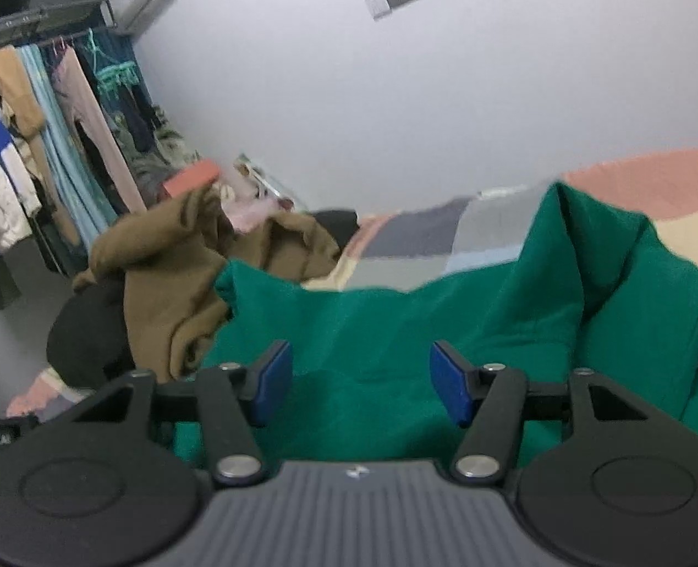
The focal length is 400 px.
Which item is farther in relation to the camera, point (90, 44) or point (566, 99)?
point (90, 44)

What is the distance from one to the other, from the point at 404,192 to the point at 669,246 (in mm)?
1481

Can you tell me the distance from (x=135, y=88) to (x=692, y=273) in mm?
2192

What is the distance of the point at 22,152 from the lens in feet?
3.691

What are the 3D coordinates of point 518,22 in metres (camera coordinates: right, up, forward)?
(0.603, 0.913, 1.130)

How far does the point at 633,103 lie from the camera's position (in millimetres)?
1076

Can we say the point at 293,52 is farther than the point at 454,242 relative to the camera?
Yes

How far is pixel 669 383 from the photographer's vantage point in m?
0.179

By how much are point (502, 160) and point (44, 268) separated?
202.3cm

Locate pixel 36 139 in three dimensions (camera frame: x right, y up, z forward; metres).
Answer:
(-1.268, 0.542, 1.195)

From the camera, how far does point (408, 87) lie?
4.830ft

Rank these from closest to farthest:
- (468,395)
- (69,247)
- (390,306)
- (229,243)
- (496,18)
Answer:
(468,395)
(390,306)
(229,243)
(496,18)
(69,247)

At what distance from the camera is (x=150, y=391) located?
79mm

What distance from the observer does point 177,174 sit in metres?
1.908

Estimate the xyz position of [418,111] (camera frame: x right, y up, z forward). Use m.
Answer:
(0.279, 0.688, 1.516)

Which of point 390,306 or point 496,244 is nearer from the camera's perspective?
point 390,306

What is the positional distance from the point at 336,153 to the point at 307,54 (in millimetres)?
475

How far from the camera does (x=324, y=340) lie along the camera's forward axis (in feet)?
1.265

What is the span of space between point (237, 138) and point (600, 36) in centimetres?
175.9

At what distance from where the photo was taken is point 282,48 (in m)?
1.585

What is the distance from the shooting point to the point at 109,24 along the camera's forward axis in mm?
1635

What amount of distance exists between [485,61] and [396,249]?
1.084 meters

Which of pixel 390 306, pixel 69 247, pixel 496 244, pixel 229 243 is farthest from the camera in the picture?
pixel 69 247
